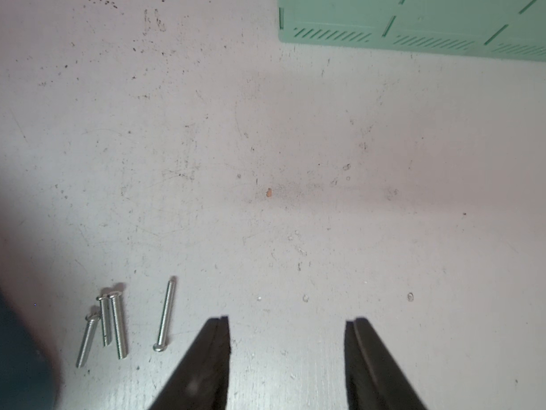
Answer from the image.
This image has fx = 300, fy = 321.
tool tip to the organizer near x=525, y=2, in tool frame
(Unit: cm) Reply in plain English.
For the jaws to reach the organizer near x=525, y=2, they need to travel 14.7 cm right, 9.0 cm up and 15.4 cm forward.
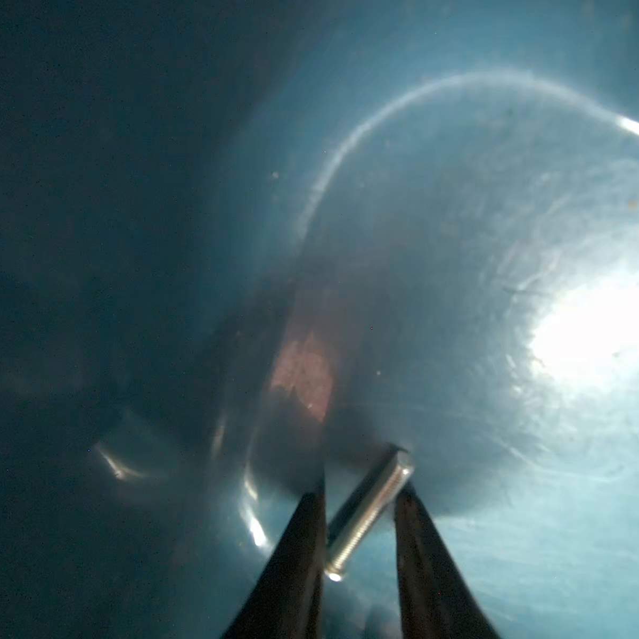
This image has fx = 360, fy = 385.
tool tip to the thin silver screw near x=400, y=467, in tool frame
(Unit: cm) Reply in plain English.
For the jaws to reach the thin silver screw near x=400, y=467, they need to travel 1.1 cm right, 1.6 cm up and 0.2 cm forward.
